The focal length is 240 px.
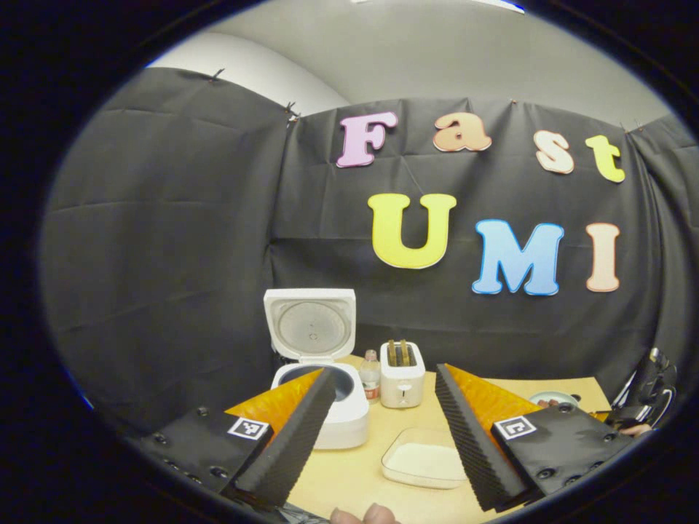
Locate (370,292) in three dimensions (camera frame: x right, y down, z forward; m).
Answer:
(0.085, 0.147, 0.963)

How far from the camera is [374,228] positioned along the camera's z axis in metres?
0.944

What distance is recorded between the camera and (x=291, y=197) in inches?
45.51

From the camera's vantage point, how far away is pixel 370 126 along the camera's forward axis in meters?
0.992

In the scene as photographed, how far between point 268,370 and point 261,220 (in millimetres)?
889

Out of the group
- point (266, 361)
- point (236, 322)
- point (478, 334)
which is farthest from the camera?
point (266, 361)

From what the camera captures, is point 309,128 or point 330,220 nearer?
point 330,220

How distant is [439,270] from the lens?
2.742 ft

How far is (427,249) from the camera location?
0.847 meters

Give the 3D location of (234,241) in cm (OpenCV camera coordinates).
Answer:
(-53.4, -10.4, 97.4)

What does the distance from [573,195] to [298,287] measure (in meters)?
1.312

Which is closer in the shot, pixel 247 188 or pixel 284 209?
pixel 247 188

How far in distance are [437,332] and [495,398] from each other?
84.5cm

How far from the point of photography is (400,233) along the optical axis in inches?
35.30

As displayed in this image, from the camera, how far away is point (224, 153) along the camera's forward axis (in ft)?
2.830

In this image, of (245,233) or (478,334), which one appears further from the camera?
(245,233)

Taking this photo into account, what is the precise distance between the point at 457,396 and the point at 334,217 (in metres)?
1.005

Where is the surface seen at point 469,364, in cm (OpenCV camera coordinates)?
(47.7, 48.3, 77.6)

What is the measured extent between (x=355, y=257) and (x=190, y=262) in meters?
0.704

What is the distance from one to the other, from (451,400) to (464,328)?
0.823 m

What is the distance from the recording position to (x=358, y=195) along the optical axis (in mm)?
991

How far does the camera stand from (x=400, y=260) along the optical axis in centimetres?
89.7

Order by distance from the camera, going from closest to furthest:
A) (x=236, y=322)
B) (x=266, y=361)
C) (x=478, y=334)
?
(x=478, y=334), (x=236, y=322), (x=266, y=361)
